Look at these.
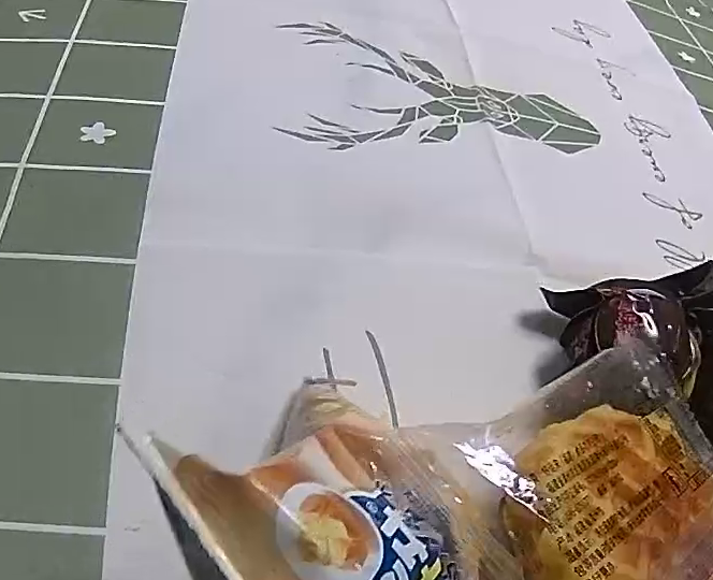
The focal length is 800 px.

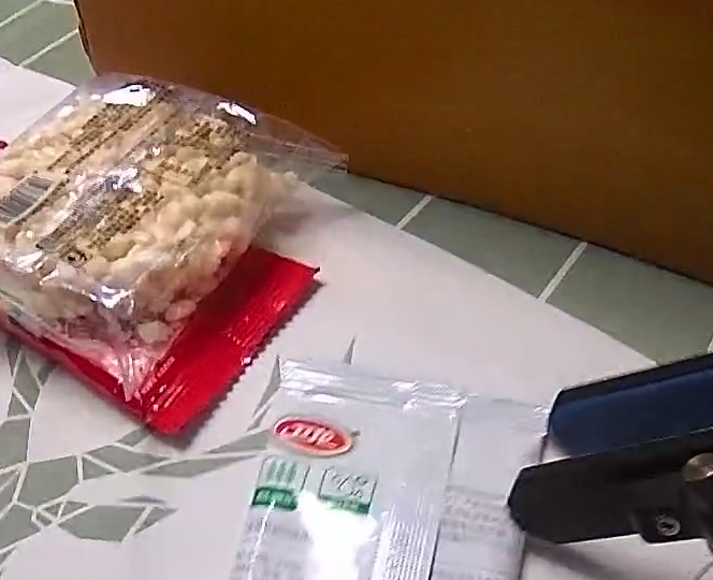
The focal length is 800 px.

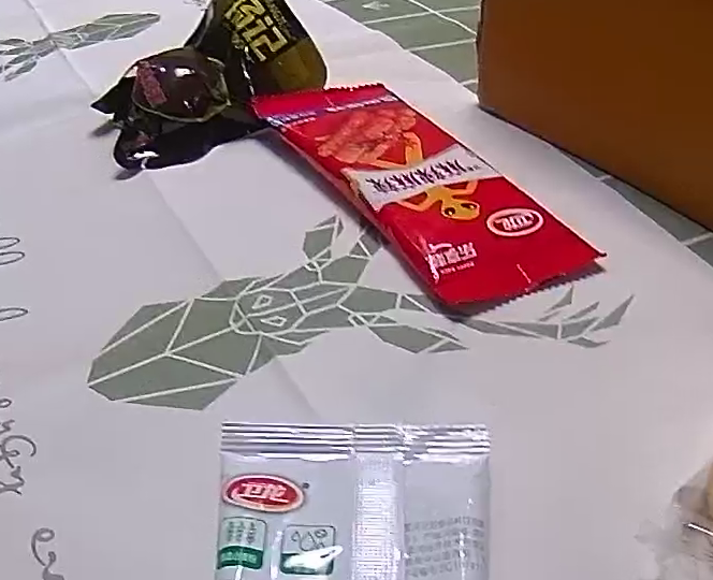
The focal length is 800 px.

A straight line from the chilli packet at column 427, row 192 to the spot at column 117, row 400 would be 5.0 inches long.
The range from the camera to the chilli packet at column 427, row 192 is 10.8 inches.
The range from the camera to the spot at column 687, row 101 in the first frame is 17.5 inches.
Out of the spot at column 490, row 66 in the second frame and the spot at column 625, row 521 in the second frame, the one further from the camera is the spot at column 490, row 66 in the second frame.
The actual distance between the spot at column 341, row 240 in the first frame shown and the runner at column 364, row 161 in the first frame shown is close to 1.9 inches.
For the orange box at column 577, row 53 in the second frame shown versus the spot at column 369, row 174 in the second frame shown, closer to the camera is the orange box at column 577, row 53 in the second frame shown.
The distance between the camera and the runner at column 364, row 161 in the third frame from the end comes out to 12.4 inches.
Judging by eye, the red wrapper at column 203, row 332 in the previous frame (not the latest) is 7.9 inches from the camera.
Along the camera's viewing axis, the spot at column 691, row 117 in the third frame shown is 10.6 inches out.
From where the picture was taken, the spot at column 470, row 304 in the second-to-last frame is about 8.4 inches away.
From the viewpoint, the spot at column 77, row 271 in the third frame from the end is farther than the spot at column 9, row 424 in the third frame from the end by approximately 1.7 inches.
